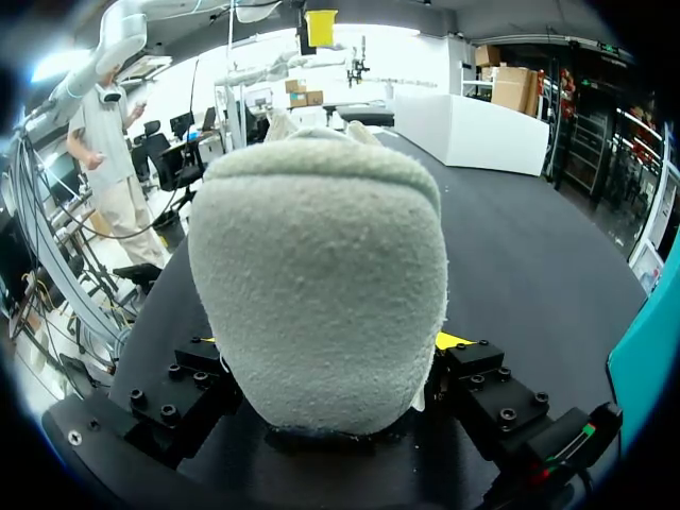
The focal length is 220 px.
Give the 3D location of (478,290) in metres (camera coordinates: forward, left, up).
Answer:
(0.150, -0.106, -0.031)

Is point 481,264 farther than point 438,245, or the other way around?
point 481,264

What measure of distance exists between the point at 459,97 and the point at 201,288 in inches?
17.21

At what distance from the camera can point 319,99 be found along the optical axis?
332.8cm

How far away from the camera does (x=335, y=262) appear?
0.148 feet

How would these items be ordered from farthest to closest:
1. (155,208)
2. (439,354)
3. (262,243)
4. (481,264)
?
1. (155,208)
2. (481,264)
3. (439,354)
4. (262,243)

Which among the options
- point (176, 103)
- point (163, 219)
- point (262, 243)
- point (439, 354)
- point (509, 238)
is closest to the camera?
point (262, 243)

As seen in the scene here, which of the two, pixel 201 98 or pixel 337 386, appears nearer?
pixel 337 386

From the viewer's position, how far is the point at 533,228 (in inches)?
8.33

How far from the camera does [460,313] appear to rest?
0.447 ft

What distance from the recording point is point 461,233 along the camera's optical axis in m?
0.209

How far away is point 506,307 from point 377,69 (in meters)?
4.351

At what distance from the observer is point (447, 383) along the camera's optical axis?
6.9 cm

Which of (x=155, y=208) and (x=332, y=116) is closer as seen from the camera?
(x=155, y=208)

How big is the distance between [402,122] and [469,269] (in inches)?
21.92

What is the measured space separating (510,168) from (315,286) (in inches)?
21.05

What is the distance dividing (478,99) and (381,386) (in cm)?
507.9

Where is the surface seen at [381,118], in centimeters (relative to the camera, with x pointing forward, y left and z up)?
(134.5, -27.6, 91.2)

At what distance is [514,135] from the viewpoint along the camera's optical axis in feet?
1.047

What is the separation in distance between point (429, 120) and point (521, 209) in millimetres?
271

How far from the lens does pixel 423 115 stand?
41.6cm

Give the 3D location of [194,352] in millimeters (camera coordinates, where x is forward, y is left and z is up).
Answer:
(65, 55, -38)

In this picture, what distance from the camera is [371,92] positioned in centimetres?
323.0
